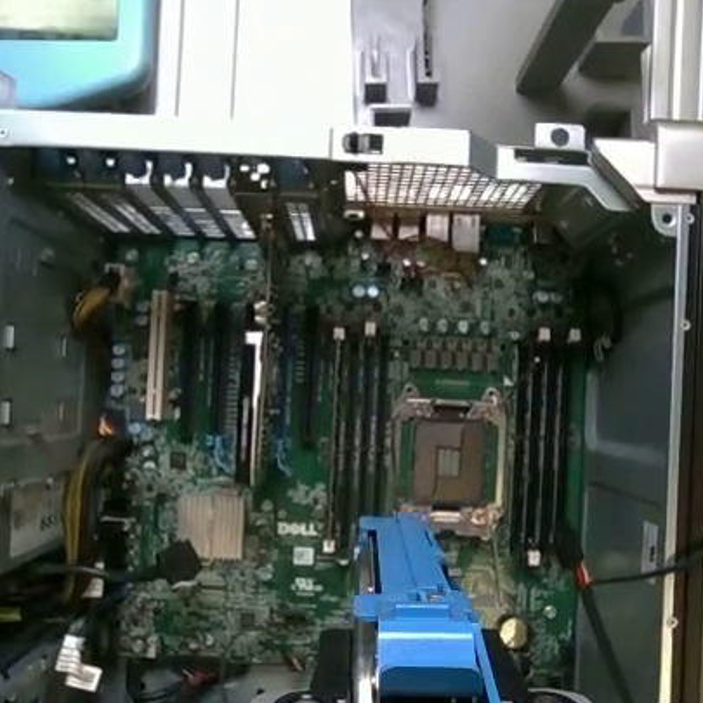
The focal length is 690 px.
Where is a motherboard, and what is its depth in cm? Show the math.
Pixel: (301, 391)
Edges: (127, 431), (579, 454)
Size in the image = √((579 − 127)² + (454 − 431)²) = 453 px
Physical size ≈ 30.6 cm
Distance = focal length × physical size ÷ size in the image = 690 × 30.6 ÷ 453 = 46.6 cm
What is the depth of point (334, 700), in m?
0.10
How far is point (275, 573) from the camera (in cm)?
46.4
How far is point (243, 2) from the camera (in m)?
0.49
